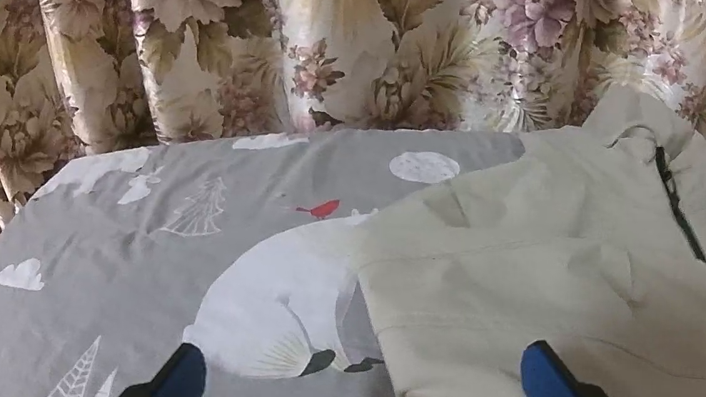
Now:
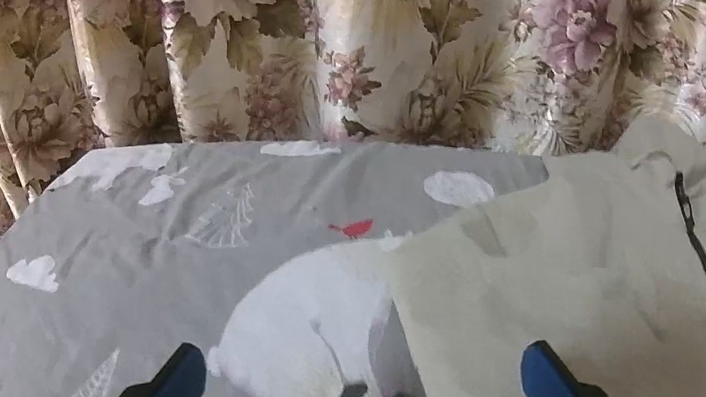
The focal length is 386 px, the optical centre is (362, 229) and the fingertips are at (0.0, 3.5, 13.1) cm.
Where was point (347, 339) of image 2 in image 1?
[314, 311]
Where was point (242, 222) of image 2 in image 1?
[215, 211]
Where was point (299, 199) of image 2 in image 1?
[269, 187]
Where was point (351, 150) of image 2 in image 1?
[318, 138]
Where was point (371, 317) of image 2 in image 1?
[337, 290]
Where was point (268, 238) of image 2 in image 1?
[239, 225]
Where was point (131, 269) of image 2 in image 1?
[112, 264]
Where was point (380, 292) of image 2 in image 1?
[346, 266]
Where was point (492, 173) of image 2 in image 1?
[458, 151]
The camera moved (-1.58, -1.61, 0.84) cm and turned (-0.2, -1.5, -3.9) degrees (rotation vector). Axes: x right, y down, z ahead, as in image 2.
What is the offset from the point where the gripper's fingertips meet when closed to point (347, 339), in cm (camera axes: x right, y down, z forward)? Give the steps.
In image 1: (314, 311)
Lens distortion: small
Corrected for the turn = (314, 311) rotated by (0.2, 1.5, 3.9) degrees = (319, 306)
Parallax in y = 306 - 339 = -33 px
Pixels from centre = 306 - 229 = 77 px
Depth = (focal length * move down - pixels from centre * move ahead) / parallax = (386 * (-1.61) - 77 * 0.84) / (-33) = (-621.46 - 64.68) / (-33) = -686.14 / (-33) = 20.8 cm
Right of the camera ~ -0.8 cm
Down from the camera ~ 6.1 cm
Offset = (right, down, depth) - fingertips = (-0.8, 6.1, 20.8) - (0.0, 3.5, 13.1) = (-0.8, 2.6, 7.7) cm
Between the fingers? no
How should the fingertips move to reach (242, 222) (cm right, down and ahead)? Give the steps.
In image 1: (215, 211)
Lens distortion: small
Corrected for the turn = (215, 211) rotated by (0.2, 1.5, 3.9) degrees = (228, 200)
Parallax in y = 200 - 222 = -22 px
Pixels from centre = 200 - 229 = -29 px
Depth = (focal length * move down - pixels from centre * move ahead) / parallax = (386 * (-1.61) - (-29) * 0.84) / (-22) = (-621.46 - (-24.36)) / (-22) = -597.1 / (-22) = 27.1 cm
Right of the camera ~ -8.7 cm
Down from the camera ~ -0.5 cm
Offset = (right, down, depth) - fingertips = (-8.7, -0.5, 27.1) - (0.0, 3.5, 13.1) = (-8.7, -4.0, 14.0) cm
Between the fingers? no
